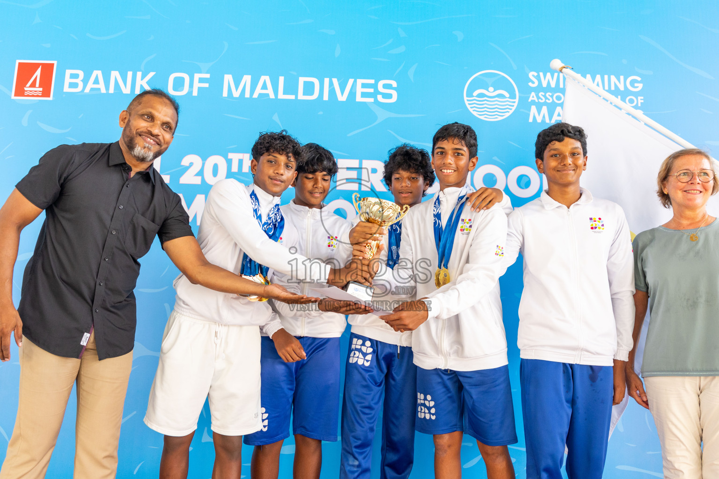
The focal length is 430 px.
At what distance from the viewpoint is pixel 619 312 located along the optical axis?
2455 millimetres

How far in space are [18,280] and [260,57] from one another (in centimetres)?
257

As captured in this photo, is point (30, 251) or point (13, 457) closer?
point (13, 457)

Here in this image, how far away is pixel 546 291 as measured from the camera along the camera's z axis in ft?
7.95

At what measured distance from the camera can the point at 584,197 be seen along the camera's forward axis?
2.57 m

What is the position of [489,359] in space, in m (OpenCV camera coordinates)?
(0.69, 0.64, 2.26)

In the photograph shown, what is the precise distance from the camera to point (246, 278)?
229 cm

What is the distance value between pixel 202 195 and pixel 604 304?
2.84 metres

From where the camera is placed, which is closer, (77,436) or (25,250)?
(77,436)

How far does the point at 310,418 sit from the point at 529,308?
1429mm

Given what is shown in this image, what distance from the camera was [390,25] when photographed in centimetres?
347

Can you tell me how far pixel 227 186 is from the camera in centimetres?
242

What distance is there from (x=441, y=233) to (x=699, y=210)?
1458 mm

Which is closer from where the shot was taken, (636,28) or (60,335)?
(60,335)

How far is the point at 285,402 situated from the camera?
8.26 feet

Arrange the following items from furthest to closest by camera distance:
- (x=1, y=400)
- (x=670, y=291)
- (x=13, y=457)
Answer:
(x=1, y=400), (x=670, y=291), (x=13, y=457)

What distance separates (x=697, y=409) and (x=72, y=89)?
186 inches

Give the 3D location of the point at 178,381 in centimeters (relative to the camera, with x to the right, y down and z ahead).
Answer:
(-94, 74, 221)

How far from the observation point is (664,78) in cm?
346

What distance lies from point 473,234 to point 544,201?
56cm

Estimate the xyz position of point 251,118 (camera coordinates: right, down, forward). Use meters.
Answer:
(-0.86, -0.97, 3.40)

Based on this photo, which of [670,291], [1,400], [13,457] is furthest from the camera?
[1,400]

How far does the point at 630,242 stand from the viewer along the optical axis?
2.52 m
